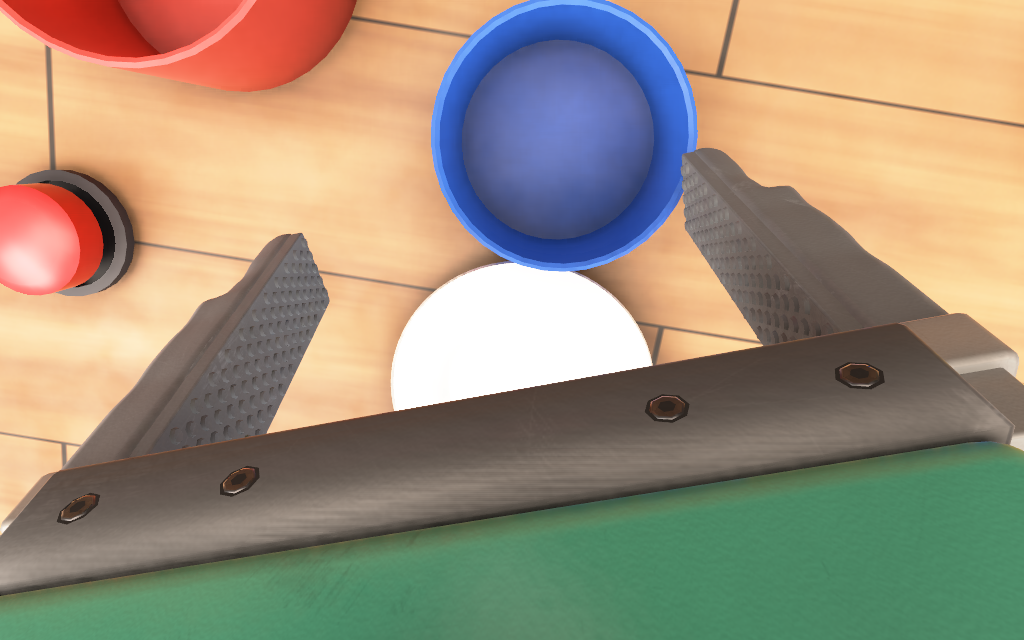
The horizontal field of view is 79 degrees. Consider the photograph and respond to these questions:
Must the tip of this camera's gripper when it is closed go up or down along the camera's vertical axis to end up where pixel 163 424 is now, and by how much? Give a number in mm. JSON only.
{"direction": "down", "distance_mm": 45}

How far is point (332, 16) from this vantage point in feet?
0.722

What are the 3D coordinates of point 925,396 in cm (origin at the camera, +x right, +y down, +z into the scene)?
(4.2, 0.8, 6.3)

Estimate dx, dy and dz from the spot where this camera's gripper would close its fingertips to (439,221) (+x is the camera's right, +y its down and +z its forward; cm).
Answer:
(-2.5, -1.4, 7.1)

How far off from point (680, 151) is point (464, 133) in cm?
8.8

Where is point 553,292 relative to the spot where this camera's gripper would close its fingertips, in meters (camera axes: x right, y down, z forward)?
(0.021, 0.015, 0.064)

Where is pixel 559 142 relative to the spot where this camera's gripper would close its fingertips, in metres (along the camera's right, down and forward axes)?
(0.023, -0.043, 0.058)

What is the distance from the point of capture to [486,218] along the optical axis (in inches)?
8.94

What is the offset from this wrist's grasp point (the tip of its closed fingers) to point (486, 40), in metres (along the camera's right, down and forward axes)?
(-0.003, -0.058, 0.003)

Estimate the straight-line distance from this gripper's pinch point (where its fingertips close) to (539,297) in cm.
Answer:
6.9

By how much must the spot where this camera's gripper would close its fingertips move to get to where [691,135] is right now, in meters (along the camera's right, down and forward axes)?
(0.058, -0.029, 0.001)

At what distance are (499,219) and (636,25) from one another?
9.4 cm

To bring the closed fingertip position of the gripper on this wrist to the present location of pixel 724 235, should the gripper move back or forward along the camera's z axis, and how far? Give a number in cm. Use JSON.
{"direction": "back", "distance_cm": 4.2}

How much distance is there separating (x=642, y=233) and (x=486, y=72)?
9.2cm

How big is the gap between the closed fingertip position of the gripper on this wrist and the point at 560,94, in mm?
83

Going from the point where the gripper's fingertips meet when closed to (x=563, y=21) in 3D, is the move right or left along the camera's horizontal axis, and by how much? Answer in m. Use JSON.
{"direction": "right", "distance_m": 0.021}

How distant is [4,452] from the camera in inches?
11.44

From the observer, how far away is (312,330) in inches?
6.95

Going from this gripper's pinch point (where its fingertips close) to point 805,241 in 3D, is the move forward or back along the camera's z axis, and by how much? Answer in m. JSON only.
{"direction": "back", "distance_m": 0.069}

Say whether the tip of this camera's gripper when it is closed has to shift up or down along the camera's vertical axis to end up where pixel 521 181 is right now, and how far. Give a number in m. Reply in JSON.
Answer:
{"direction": "up", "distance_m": 0.029}
